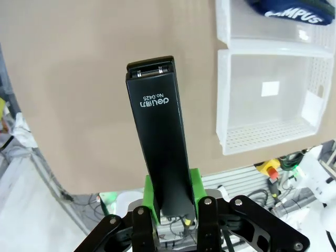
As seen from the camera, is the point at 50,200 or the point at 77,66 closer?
the point at 77,66

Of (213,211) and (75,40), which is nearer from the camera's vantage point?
(213,211)

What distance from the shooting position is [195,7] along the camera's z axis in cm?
29.0

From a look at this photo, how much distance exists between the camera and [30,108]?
1.119ft

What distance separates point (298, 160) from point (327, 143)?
190.2cm

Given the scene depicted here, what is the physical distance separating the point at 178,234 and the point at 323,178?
29.38 inches

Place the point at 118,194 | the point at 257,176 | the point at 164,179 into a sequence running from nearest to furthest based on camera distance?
the point at 164,179 < the point at 118,194 < the point at 257,176

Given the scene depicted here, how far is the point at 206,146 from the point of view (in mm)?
461

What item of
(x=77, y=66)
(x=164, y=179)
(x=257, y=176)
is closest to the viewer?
(x=164, y=179)

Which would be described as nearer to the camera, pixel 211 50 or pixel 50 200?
pixel 211 50

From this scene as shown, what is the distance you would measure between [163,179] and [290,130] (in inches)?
16.91

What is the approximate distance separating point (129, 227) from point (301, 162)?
89.6 centimetres

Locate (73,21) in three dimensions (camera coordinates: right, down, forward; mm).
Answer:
(-169, -191, 270)

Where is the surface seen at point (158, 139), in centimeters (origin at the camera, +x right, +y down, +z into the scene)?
(-0.6, 0.6, 11.2)

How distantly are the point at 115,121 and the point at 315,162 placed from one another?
34.06 inches

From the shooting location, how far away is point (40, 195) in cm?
139.2

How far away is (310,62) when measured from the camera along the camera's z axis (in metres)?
0.36

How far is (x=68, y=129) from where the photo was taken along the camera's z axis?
0.38 m

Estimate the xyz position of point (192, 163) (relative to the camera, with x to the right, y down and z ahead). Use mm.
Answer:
(64, 89, 485)

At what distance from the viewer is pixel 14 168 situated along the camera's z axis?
1.23 metres

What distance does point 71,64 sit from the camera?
0.31 meters

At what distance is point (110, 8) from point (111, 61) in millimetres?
99

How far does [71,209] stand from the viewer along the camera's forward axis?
1.78 m
